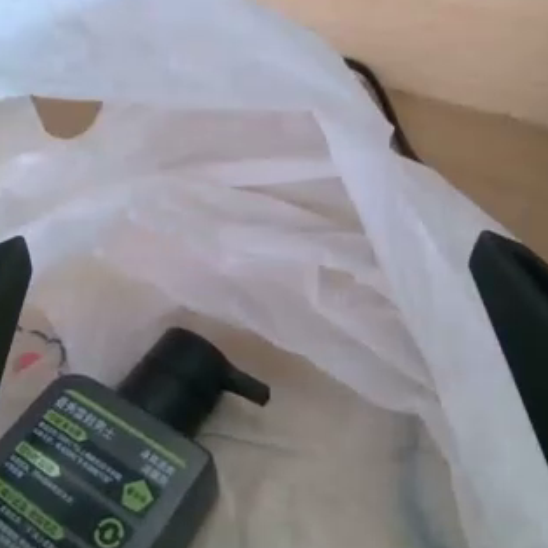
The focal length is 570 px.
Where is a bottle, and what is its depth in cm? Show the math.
Position in the image: (96, 484)
Edges: (26, 410), (204, 517)
Apparent size = sqrt((204 - 26)^2 + (517 - 410)^2) = 208 px
Actual size: about 6.5 cm
Distance = focal length * actual size / apparent size = 570 * 6.5 / 208 = 17.8 cm
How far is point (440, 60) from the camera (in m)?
0.292
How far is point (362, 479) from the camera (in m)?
0.187
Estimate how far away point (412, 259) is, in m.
0.157
